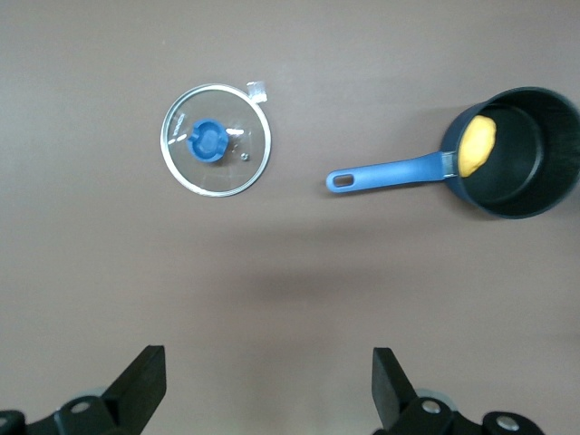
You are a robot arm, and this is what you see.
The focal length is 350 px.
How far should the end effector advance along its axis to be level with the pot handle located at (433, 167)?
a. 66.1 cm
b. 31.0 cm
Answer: b
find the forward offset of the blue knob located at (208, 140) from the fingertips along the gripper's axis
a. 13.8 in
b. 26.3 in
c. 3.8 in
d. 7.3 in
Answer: a
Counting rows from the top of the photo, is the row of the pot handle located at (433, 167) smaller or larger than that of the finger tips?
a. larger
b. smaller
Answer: b
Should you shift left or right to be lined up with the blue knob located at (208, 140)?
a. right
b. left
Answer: b
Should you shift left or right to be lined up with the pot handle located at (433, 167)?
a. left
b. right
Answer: b
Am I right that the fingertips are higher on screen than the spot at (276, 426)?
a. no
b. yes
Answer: b
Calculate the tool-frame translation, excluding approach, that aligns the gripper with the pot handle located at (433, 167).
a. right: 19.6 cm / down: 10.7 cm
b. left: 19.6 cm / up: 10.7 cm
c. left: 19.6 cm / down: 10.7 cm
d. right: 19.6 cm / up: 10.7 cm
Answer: d
